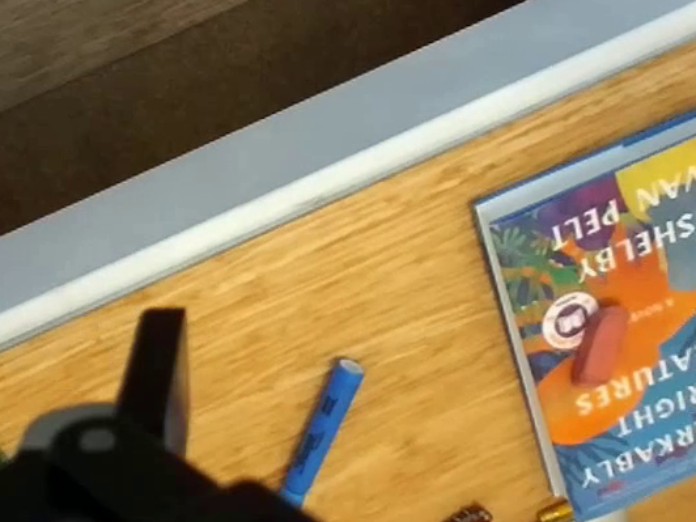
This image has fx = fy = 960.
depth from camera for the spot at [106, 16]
I'd say 123.5 cm.
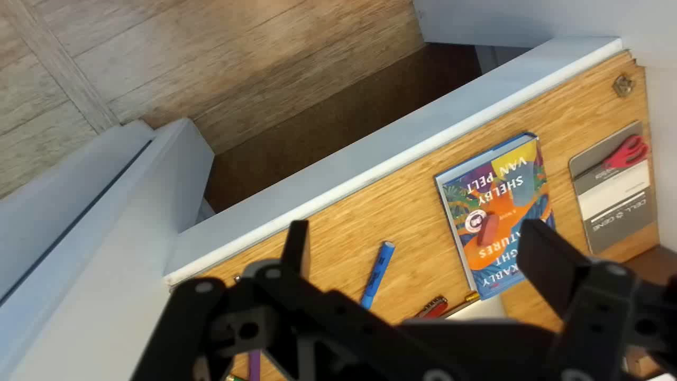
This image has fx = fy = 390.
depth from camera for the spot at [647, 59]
I'd say 56.4 cm.
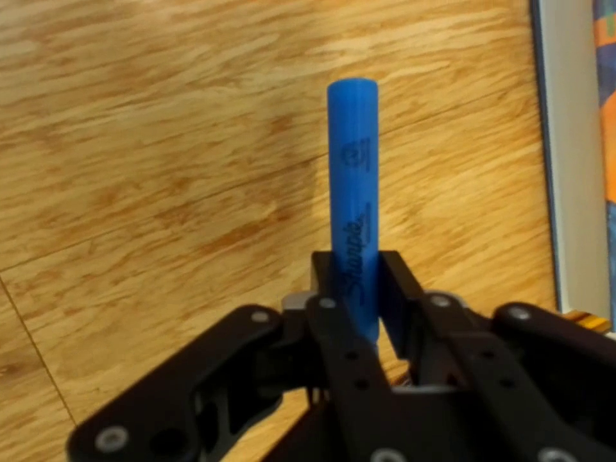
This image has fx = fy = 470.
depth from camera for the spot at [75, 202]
I'd say 17.5 cm.
